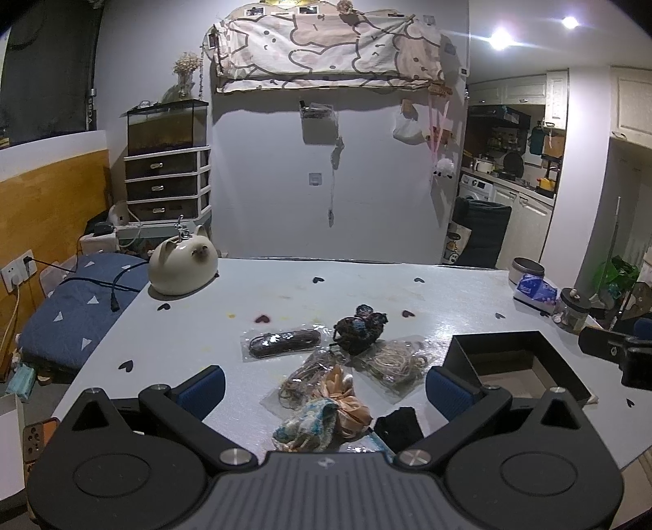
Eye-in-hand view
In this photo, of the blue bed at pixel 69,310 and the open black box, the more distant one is the blue bed.
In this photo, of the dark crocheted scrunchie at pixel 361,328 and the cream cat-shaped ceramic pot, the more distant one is the cream cat-shaped ceramic pot.
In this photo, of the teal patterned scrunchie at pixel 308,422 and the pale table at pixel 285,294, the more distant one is the pale table.
